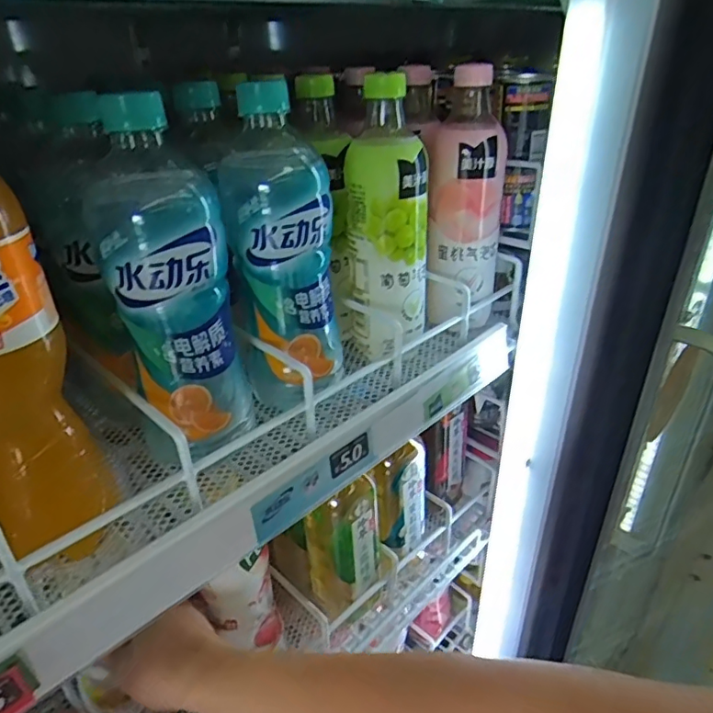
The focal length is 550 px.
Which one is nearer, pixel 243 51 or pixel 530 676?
pixel 530 676

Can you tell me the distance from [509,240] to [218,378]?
0.326 meters

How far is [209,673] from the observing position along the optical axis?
1.162 feet

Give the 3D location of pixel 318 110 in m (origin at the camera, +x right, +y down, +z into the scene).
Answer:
(-0.029, -0.188, 0.419)

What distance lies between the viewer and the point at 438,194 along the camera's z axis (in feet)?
1.496

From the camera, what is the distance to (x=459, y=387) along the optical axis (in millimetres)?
453

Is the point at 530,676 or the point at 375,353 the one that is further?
the point at 375,353

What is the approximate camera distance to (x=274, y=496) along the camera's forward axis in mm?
325

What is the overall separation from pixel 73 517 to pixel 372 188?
27.9cm

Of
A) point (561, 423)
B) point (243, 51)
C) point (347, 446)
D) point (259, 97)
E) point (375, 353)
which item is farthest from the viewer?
point (243, 51)

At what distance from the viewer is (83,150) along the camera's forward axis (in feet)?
1.071

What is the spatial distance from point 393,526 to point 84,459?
0.323 meters

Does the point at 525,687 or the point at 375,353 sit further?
the point at 375,353

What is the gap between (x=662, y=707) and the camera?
0.253 m

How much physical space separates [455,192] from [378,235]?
0.086m

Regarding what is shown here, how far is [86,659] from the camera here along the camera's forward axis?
0.863ft

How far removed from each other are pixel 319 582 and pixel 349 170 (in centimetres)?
37.2

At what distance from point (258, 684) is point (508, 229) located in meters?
0.433

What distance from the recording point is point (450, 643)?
75.8 cm

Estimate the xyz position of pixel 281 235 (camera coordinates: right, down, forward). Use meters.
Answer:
(-0.046, -0.074, 0.334)

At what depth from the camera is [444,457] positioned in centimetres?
61.7

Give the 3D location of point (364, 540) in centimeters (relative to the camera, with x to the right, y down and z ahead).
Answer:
(0.7, 16.5, 49.2)

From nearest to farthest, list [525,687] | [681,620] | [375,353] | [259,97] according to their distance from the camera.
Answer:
[525,687] → [259,97] → [375,353] → [681,620]
